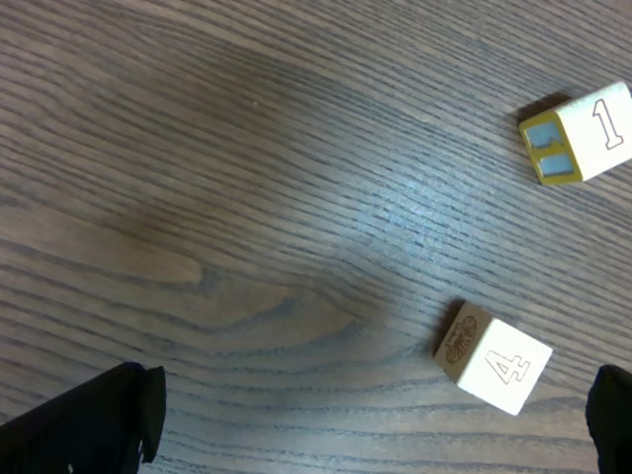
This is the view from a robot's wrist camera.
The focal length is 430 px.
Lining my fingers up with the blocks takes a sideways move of 0.052 m to the right.
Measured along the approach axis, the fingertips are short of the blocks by 0.055 m.
